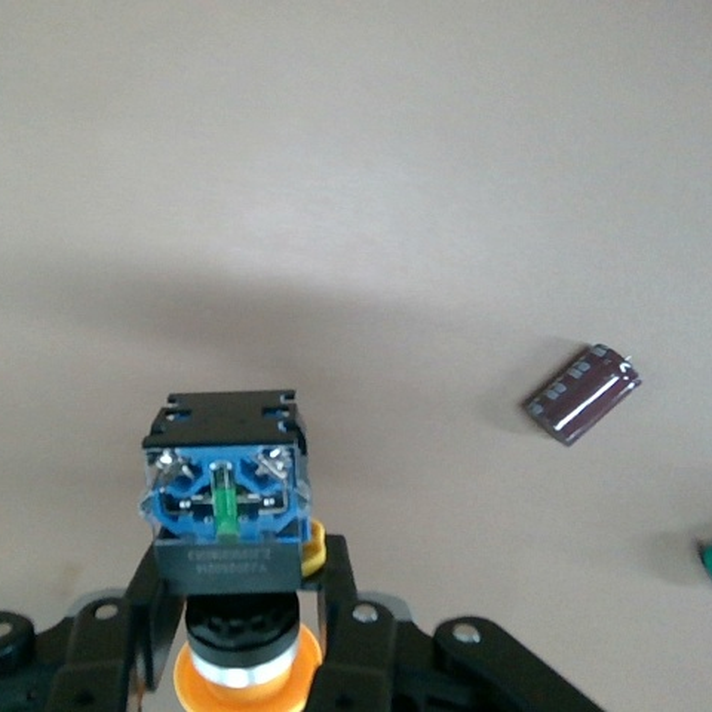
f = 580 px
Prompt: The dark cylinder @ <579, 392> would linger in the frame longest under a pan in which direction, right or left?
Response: Right

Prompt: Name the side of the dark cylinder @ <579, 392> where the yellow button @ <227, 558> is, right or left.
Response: Left

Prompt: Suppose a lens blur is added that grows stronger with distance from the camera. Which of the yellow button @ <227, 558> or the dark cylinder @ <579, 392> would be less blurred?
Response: The yellow button

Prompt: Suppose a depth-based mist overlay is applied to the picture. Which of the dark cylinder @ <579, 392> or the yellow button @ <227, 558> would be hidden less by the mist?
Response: The yellow button

